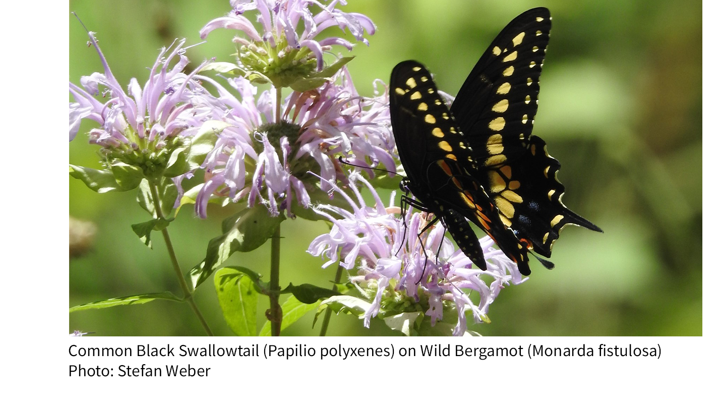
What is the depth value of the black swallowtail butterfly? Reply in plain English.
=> Looks like 0.206 metres.
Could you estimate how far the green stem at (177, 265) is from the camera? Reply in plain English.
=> Close to 0.183 metres.
